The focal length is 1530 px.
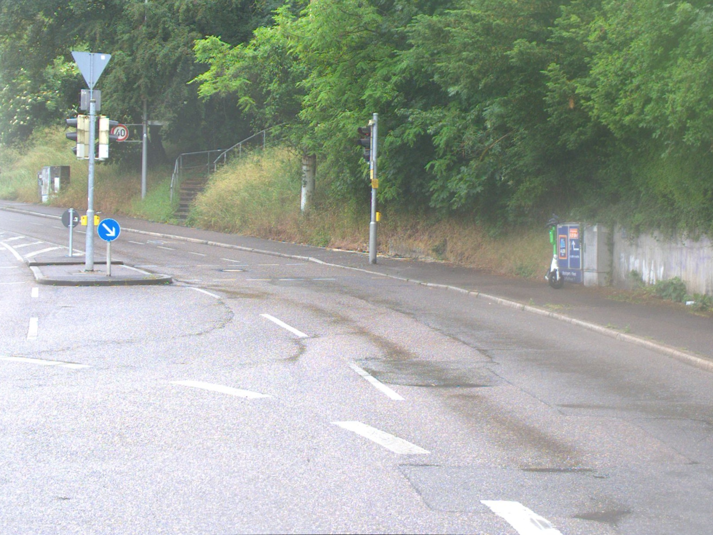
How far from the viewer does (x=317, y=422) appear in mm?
11419

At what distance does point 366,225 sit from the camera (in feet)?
128

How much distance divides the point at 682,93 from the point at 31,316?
933 cm

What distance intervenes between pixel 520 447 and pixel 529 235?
71.0ft

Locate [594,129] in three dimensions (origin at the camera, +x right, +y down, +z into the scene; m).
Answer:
(4.01, -2.31, 25.74)

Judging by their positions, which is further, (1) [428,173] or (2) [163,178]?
(2) [163,178]

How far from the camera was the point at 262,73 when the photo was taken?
41.0 metres

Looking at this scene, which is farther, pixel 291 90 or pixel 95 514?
pixel 291 90

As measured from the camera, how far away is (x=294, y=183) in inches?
1742

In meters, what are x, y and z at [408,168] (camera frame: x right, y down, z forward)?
(1.19, -2.23, 34.76)

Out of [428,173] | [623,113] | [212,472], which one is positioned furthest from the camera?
[428,173]

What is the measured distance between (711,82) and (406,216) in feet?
60.7

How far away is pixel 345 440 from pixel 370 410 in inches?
63.3

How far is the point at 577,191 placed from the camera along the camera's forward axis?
3096 centimetres

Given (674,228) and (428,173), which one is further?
(428,173)

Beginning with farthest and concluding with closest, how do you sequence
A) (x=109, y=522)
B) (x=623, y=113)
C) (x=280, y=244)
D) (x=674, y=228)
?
(x=280, y=244) → (x=674, y=228) → (x=623, y=113) → (x=109, y=522)

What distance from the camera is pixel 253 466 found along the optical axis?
9.61m

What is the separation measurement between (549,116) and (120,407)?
49.8 ft

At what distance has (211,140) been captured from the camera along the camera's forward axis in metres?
54.1

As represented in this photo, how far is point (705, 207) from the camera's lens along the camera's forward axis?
2268cm

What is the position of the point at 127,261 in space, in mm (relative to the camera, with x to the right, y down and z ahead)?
(-4973, -137, 33115)

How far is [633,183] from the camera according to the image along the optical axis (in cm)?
2558

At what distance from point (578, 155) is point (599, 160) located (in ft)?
1.66
